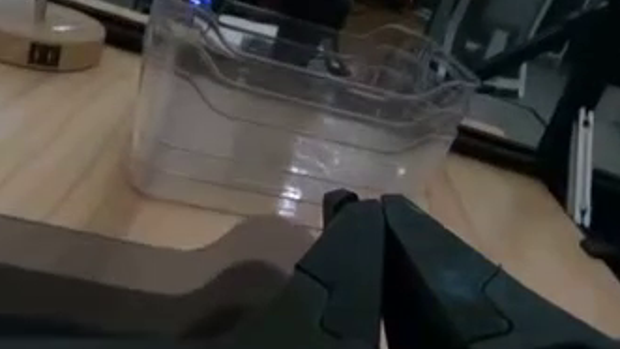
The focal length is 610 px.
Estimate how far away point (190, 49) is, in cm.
40.2
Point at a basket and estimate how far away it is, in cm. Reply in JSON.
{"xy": [293, 109], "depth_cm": 42.8}
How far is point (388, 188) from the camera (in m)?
0.47
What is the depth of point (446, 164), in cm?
73.9
